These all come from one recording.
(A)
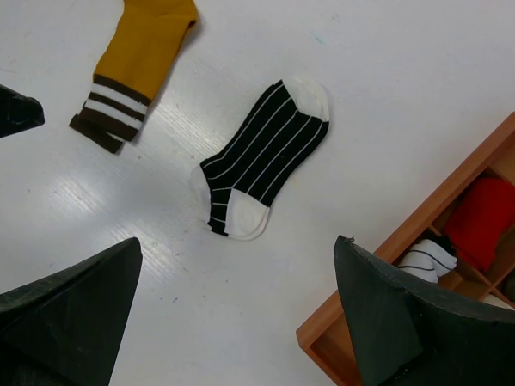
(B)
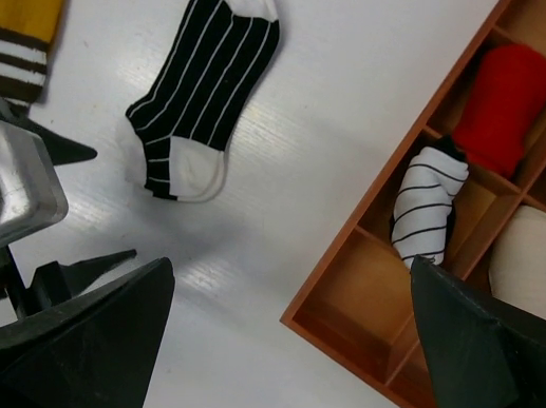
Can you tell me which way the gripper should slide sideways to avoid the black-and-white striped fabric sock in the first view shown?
left
